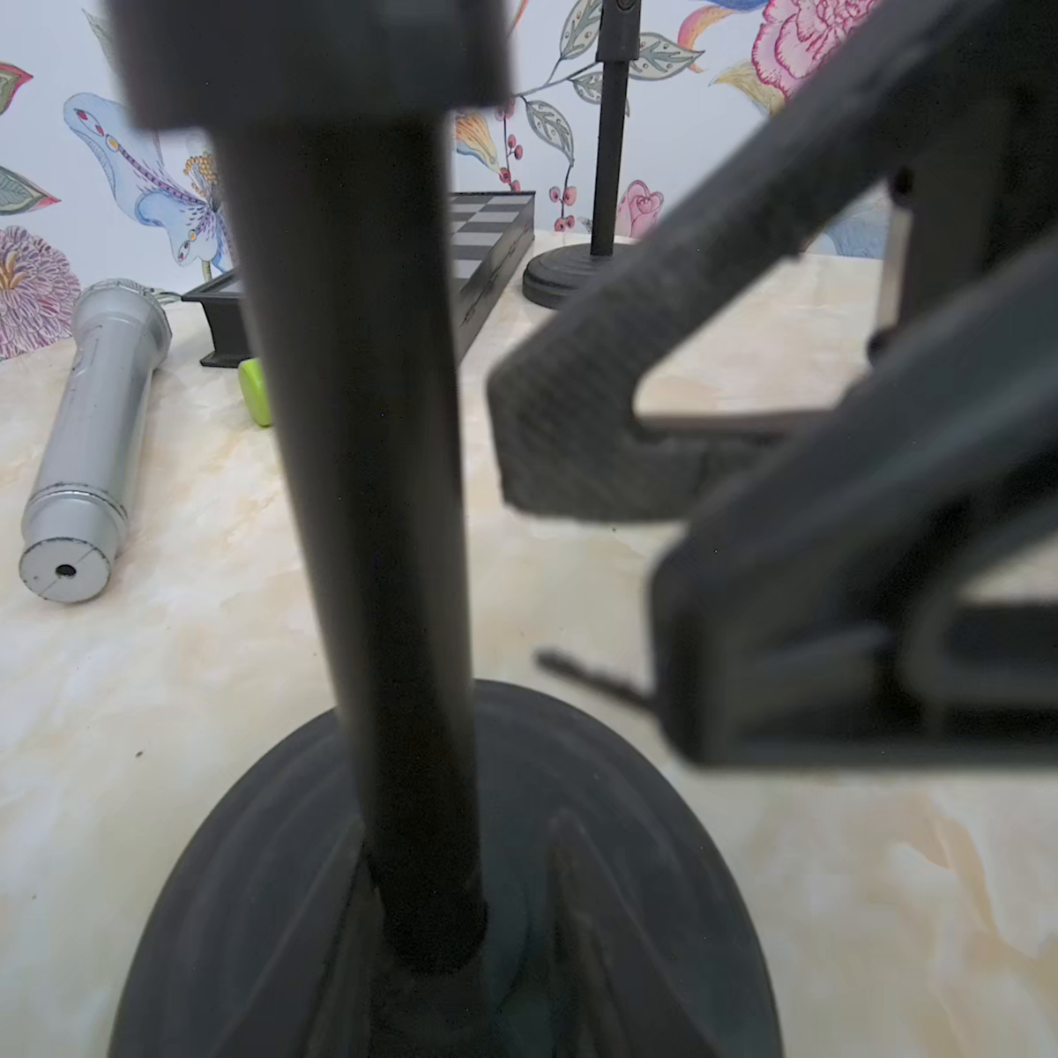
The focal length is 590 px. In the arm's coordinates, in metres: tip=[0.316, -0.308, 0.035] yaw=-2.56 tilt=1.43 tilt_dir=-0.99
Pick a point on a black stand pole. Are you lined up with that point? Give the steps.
Black stand pole: pixel (558, 270)
Spot straight below the gripper: (469, 888)
Error right in the image ≈ 0.066 m
Error up in the image ≈ 0.392 m
Image right, in the arm's axes = (cos(yaw), sin(yaw)) = (cos(-2.56), sin(-2.56)) = (-0.836, -0.549)
Image up, in the arm's axes = (-sin(yaw), cos(yaw)) = (0.549, -0.836)
Move = error right · image right + error up · image up = 0.066 · (-0.836, -0.549) + 0.392 · (0.549, -0.836) = (0.160, -0.364) m
New position = tip + move = (0.316, -0.308) + (0.160, -0.364) = (0.476, -0.672) m
Distance to move = √(0.160² + (-0.364)²) = 0.398 m
Lined up (within 0.02 m)? 0.398 ≥ 0.02, so no
